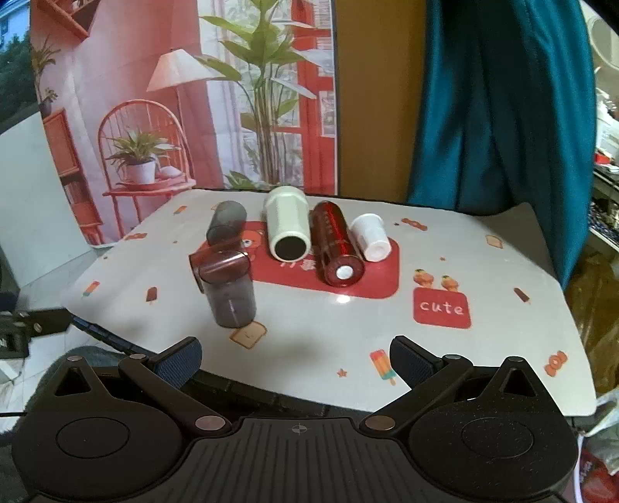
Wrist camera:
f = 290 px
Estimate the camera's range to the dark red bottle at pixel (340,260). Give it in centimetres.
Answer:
40.4 cm
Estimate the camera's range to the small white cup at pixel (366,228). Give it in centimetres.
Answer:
46.2 cm
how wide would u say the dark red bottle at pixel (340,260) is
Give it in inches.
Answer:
2.2 in
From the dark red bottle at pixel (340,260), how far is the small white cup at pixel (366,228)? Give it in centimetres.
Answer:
9.5 cm
